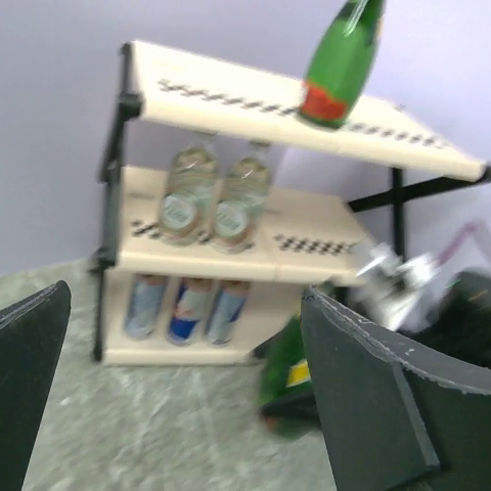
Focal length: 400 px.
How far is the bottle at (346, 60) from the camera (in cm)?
44.2
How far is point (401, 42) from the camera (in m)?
0.725
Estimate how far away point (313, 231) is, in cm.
69.4
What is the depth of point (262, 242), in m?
0.625
